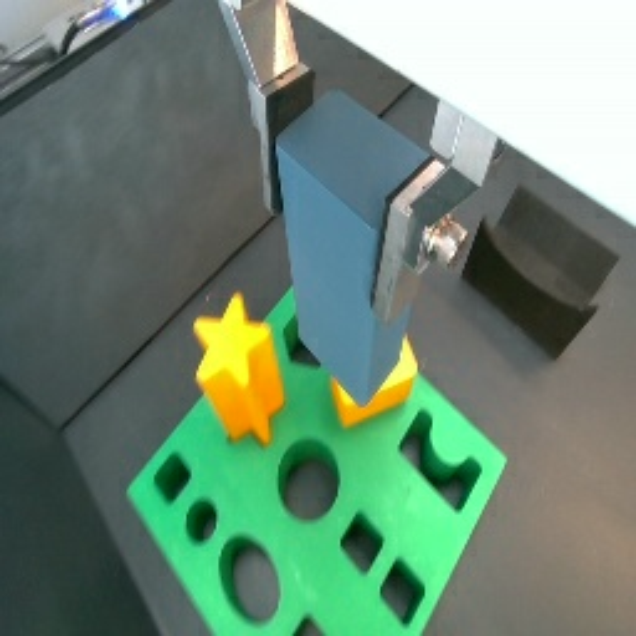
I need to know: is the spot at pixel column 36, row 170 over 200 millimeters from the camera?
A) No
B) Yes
B

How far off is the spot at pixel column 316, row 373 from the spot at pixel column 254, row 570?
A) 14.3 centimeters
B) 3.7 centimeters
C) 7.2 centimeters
A

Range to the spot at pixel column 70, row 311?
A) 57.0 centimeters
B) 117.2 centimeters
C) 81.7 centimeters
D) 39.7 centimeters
D

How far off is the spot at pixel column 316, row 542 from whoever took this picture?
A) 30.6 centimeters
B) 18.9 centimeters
A

